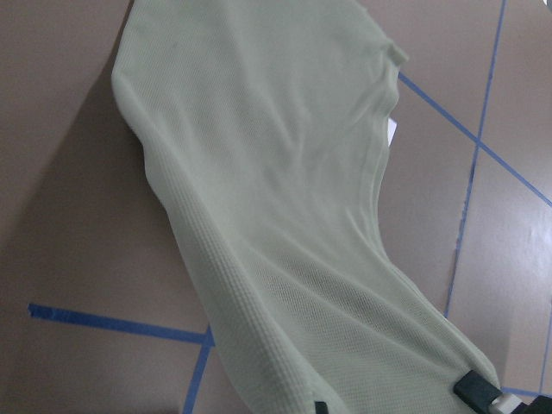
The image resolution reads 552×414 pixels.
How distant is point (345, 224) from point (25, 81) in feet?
1.112

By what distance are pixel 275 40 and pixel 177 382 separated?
35.9 centimetres

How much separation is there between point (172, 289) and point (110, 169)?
12.0cm

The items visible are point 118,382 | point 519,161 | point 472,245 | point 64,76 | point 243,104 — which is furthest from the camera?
point 519,161

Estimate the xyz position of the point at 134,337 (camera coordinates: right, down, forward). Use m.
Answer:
(-0.124, 0.112, 0.349)

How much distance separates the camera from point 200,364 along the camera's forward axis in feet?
1.256

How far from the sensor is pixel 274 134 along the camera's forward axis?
41.8cm

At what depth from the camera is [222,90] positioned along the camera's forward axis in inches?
15.26

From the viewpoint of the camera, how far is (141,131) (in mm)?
334

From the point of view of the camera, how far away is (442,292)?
2.044ft

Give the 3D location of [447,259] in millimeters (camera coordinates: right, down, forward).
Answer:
(269, 78, 631)

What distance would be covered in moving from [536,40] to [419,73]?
43.5cm

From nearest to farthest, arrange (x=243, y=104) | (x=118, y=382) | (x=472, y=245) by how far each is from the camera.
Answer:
(x=118, y=382) → (x=243, y=104) → (x=472, y=245)

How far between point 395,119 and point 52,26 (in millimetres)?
419

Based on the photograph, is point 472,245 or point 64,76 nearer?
point 64,76

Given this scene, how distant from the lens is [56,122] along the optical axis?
1.035 feet

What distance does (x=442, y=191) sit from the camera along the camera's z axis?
0.625m

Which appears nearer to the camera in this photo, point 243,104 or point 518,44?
point 243,104

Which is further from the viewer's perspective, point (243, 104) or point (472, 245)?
point (472, 245)

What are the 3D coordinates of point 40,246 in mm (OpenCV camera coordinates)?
(-182, 28, 309)

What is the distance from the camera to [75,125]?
1.060ft

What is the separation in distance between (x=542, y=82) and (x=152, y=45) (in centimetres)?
83.6

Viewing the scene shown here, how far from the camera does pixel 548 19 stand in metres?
0.862
